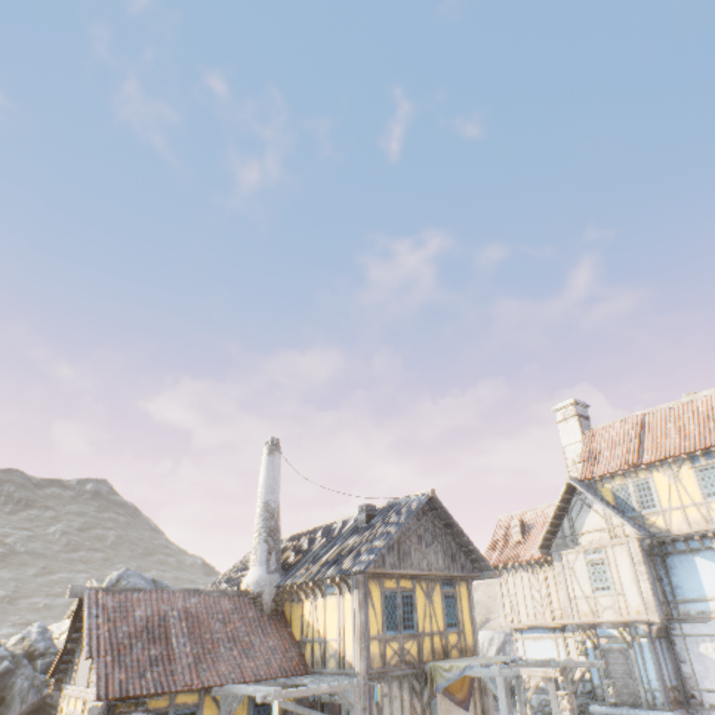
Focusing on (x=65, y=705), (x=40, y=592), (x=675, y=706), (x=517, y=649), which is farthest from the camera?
(x=40, y=592)

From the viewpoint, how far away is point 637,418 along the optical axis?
21.7m

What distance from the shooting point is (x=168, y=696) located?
42.6ft

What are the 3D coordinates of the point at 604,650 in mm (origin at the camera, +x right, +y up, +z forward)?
(10122, -12098, 17654)

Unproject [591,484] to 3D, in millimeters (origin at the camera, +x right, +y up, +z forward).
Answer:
(10730, -5982, 20520)

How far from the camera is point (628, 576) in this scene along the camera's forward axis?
17.7 meters

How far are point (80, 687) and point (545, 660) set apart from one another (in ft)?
46.7

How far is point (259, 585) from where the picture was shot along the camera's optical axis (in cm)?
1756

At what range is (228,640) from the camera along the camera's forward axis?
50.4ft

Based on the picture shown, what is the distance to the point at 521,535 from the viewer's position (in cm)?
2439

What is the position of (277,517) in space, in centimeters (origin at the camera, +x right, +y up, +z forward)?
(-328, -686, 1946)

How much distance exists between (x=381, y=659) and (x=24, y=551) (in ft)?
297

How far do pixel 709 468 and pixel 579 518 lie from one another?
5648 mm

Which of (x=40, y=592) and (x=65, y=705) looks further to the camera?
(x=40, y=592)

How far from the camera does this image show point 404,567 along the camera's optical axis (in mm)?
15960

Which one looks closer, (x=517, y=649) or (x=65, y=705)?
(x=65, y=705)

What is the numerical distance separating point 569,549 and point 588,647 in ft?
12.9

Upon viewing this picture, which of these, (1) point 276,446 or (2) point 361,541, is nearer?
(2) point 361,541

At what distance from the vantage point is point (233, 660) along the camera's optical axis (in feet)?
47.8

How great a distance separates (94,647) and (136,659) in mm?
1198

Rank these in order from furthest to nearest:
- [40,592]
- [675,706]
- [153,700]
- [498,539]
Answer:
[40,592] → [498,539] → [675,706] → [153,700]

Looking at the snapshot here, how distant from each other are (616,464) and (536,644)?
32.9ft

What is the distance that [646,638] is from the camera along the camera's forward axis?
16.6 metres
